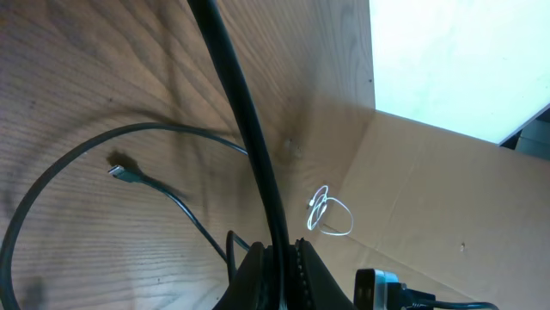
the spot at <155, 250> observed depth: 25.7 centimetres.
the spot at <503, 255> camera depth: 70.8 centimetres.
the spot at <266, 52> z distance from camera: 29.2 centimetres.
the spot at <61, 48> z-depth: 14.0 centimetres.
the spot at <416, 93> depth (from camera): 73.5 centimetres.
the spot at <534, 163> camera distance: 74.1 centimetres.
